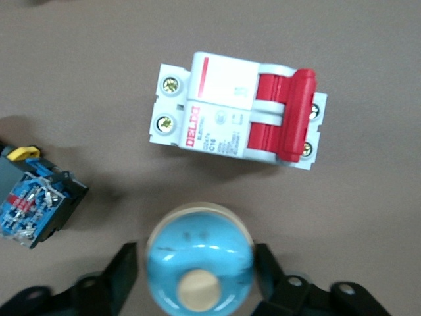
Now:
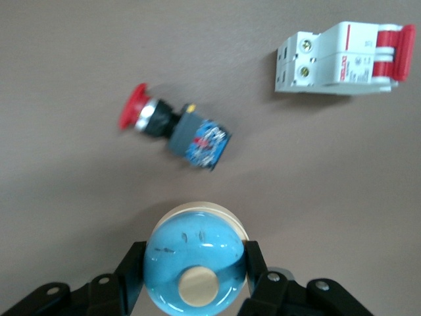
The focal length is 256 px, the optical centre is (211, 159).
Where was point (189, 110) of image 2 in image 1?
[11, 157]
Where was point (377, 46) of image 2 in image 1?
[258, 98]
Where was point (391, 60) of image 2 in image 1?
[278, 124]
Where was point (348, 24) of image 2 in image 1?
[206, 56]
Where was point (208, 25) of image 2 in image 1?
[84, 48]
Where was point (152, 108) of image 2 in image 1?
out of view
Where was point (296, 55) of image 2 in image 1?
[156, 97]
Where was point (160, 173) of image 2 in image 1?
out of view
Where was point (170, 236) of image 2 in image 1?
moved
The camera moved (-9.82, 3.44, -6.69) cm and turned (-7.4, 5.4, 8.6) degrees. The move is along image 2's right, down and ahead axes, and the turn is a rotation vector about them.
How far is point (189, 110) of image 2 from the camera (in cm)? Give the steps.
Same point in image 1: (11, 157)
Lens distortion: small
Without the rotation = (11, 157) rotated by (7.4, -5.4, -8.6) degrees = (-32, 157)
Shift in x = -32 - 189 = -221 px
Pixels from centre = -32 - 211 = -243 px
Depth = (focal length × move right - pixels from centre × move ahead) / shift = (256 × (-9.82) - (-243) × (-6.69)) / (-221) = (-2513.92 - 1625.67) / (-221) = -4139.59 / (-221) = 18.7 cm
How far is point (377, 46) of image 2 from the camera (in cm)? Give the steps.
Same point in image 1: (258, 98)
Lens distortion: small
Without the rotation = (258, 98) rotated by (7.4, -5.4, -8.6) degrees = (222, 58)
Shift in x = 222 - 377 = -155 px
Pixels from centre = 222 - 211 = 11 px
Depth = (focal length × move right - pixels from centre × move ahead) / shift = (256 × (-9.82) - 11 × (-6.69)) / (-155) = (-2513.92 - (-73.59)) / (-155) = -2440.33 / (-155) = 15.7 cm
